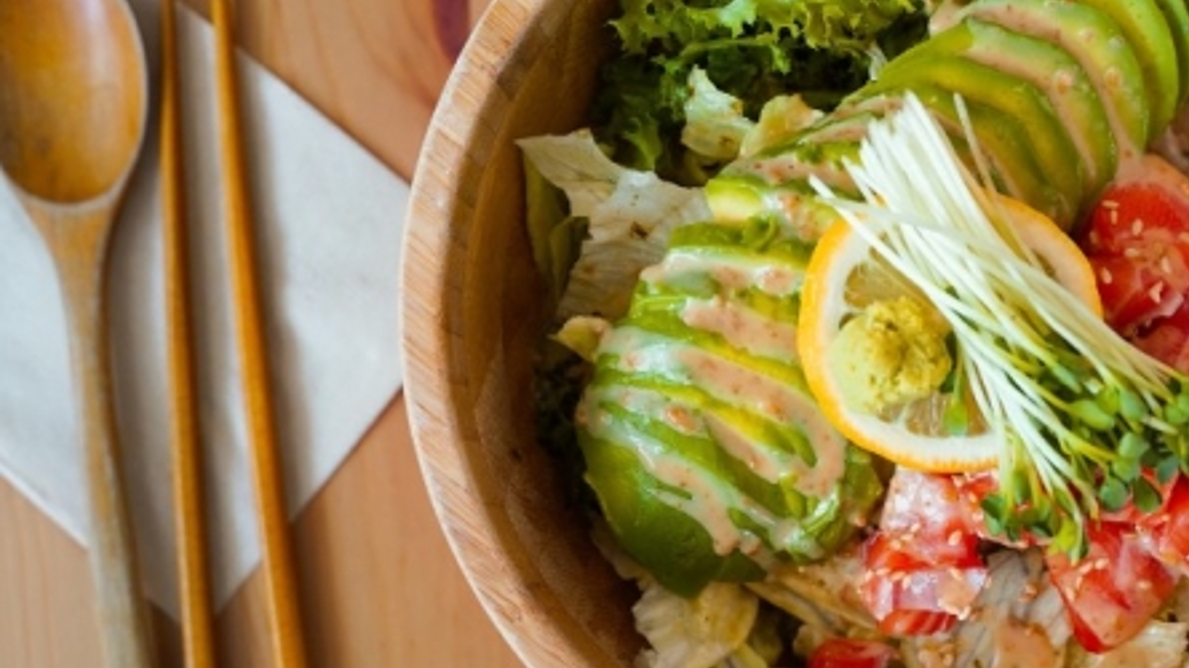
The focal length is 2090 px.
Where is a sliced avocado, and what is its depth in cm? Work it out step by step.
Pixel: (717, 415)
Endpoints: (701, 223), (730, 578)
Span in pixels = √((730 − 701)² + (578 − 223)²) = 356 px
Physical span ≈ 7.4 cm
Distance = focal length × physical span ÷ span in pixels = 2090 × 7.4 ÷ 356 = 43.4 cm
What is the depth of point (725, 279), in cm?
43.0
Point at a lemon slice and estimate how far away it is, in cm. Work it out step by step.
Pixel: (880, 281)
Endpoints: (824, 410), (1059, 228)
Span in pixels = √((1059 − 824)² + (410 − 228)²) = 297 px
Physical span ≈ 6.0 cm
Distance = focal length × physical span ÷ span in pixels = 2090 × 6.0 ÷ 297 = 42.2 cm
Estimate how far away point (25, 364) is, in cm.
50.8
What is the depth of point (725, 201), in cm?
43.5
